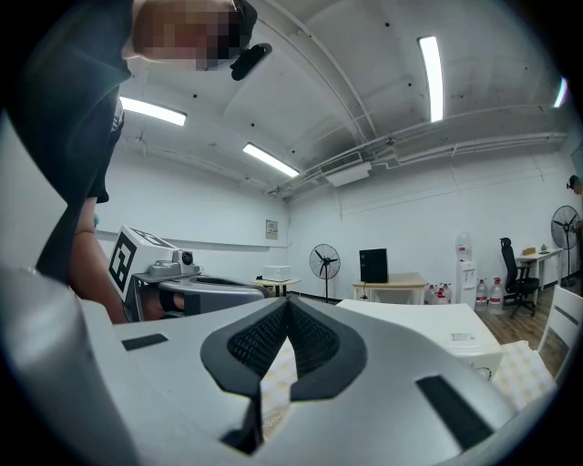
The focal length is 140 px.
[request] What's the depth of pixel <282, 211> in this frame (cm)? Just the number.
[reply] 427.1
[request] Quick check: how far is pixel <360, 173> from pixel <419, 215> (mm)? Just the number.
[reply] 1449
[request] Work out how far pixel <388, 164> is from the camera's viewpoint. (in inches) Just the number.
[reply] 86.7
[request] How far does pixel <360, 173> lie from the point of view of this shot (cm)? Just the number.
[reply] 256.8
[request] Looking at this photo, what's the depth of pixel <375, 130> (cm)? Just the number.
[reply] 211.4
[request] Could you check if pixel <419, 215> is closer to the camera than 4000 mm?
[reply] Yep.
